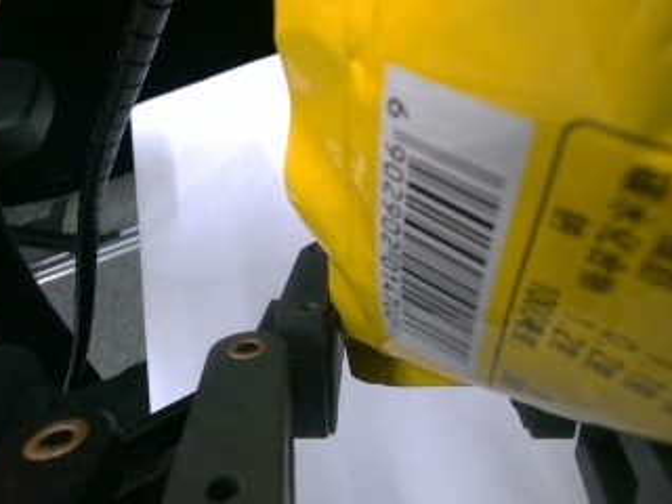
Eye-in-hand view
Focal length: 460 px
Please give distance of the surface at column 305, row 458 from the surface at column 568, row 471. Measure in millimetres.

101 millimetres

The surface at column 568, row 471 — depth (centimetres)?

Close to 15.9 centimetres.

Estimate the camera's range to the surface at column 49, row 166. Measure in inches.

Somewhere near 45.6 inches.

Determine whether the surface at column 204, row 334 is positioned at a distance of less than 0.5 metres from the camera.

yes

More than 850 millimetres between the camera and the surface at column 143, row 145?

no

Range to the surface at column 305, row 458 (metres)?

Looks like 0.186 metres.

